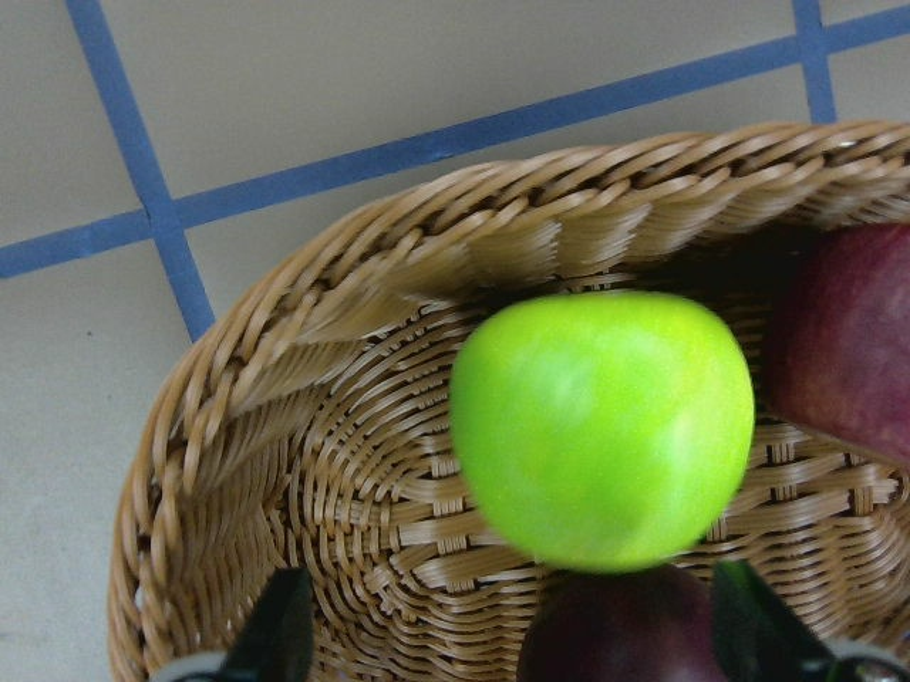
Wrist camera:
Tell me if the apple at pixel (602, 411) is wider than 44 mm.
yes
